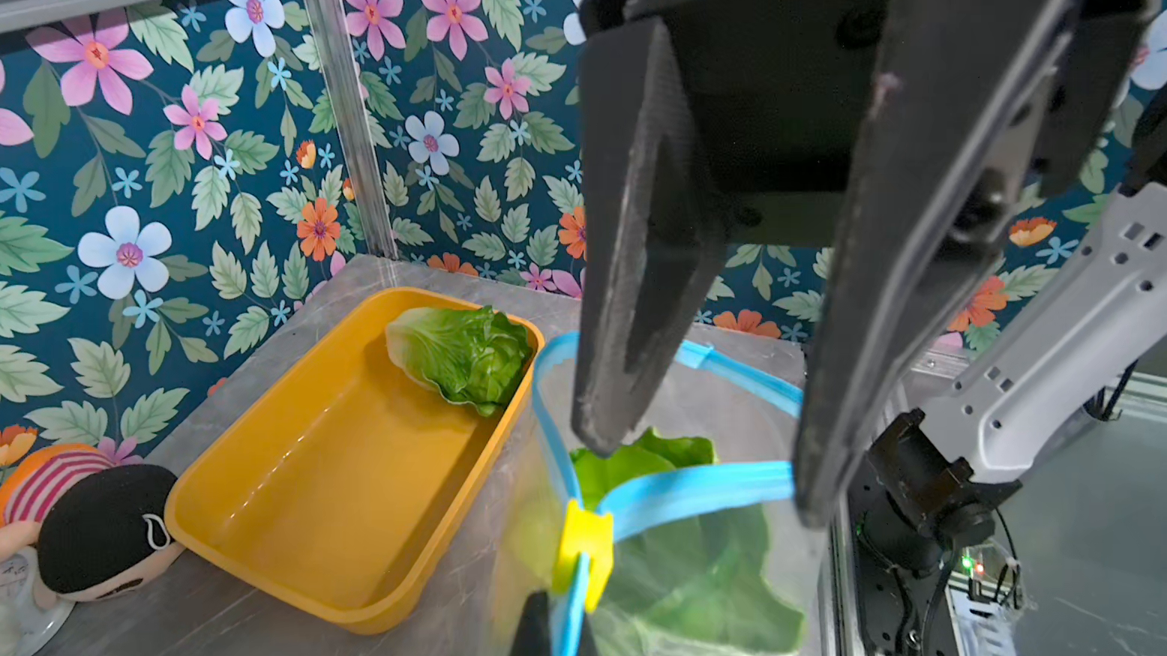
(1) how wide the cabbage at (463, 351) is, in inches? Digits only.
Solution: 3.7
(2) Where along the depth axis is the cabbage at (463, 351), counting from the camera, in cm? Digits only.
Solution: 54.2
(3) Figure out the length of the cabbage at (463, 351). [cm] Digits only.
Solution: 16.1
